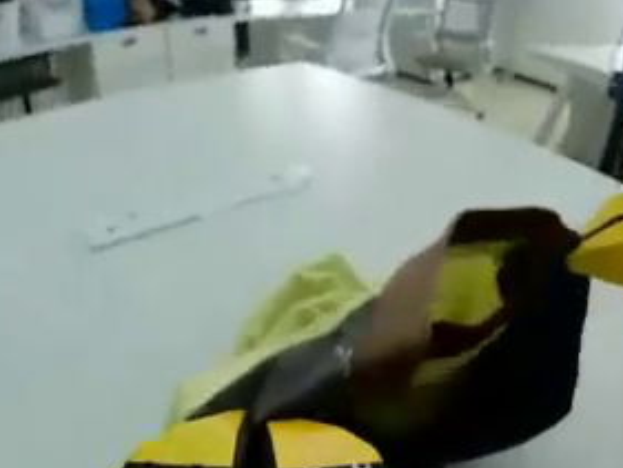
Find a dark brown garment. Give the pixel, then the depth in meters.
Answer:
(497, 362), 0.201 meters

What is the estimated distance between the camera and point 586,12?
386.4cm

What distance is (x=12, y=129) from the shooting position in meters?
0.797

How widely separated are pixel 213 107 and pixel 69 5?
1.729m

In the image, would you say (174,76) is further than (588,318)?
Yes

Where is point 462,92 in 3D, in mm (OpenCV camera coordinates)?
(1465, -1325, 4196)

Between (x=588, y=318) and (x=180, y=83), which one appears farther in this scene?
(x=180, y=83)

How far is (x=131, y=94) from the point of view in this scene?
0.978 meters

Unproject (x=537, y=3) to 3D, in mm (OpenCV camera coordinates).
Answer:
(2549, -2438, 4265)

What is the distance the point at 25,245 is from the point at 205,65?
7.115 ft

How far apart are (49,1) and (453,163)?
7.099 feet

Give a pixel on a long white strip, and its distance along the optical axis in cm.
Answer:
(196, 200), 56.4 cm

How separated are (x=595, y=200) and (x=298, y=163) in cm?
45.1

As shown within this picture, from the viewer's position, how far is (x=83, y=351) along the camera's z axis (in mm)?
342

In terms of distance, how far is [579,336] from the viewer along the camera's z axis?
20.5cm

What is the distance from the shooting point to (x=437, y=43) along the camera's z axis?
3487 mm

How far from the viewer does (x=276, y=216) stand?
0.540 meters

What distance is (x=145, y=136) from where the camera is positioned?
2.464 ft

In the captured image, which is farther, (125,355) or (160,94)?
(160,94)
